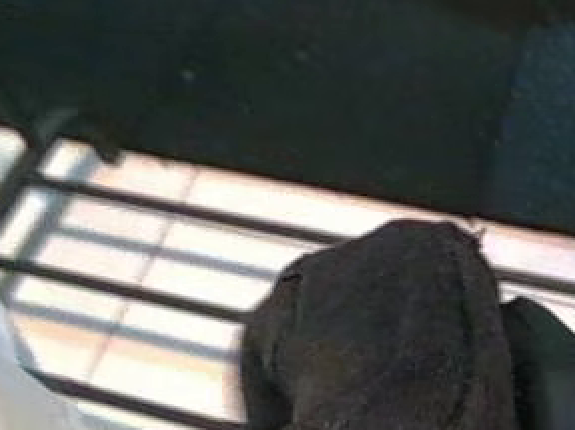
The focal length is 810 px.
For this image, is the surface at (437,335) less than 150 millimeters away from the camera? Yes.
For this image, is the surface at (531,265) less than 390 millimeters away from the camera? No.
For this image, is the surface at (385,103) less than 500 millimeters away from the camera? No.
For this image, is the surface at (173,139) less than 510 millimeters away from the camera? No.
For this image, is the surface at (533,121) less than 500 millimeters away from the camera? No.
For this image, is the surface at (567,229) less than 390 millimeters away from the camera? No.
